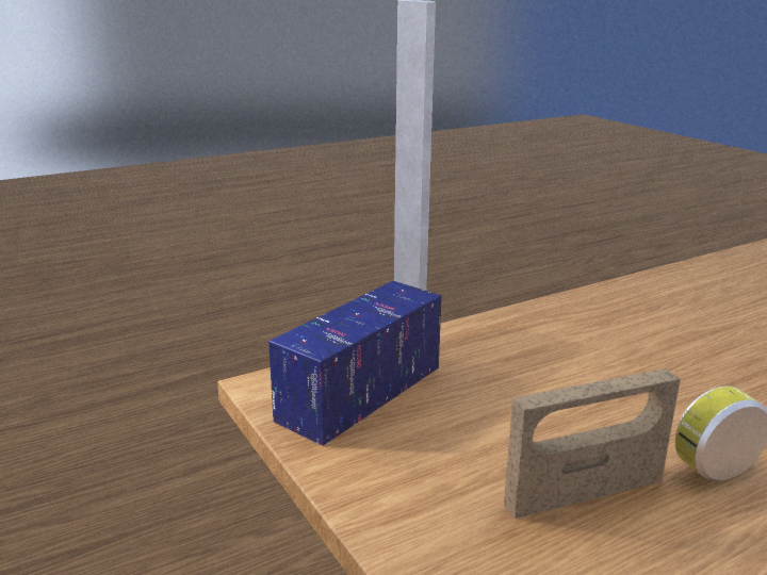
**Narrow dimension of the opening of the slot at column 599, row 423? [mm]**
42 millimeters.

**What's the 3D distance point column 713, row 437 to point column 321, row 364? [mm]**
358 millimeters.

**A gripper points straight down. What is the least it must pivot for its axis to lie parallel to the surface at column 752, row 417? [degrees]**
0 deg.

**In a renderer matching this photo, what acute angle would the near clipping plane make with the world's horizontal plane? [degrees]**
67 deg.

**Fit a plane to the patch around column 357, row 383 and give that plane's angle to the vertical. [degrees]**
0 deg.

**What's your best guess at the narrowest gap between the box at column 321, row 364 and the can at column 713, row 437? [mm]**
282 millimeters.

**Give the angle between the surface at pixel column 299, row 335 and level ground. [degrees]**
0 deg.

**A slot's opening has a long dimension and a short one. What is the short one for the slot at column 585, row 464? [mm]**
11 millimeters.

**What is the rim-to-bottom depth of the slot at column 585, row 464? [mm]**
4 millimeters.

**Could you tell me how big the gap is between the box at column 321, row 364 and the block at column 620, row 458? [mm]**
184 millimeters.

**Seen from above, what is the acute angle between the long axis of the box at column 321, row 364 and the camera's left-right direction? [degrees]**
52 deg.

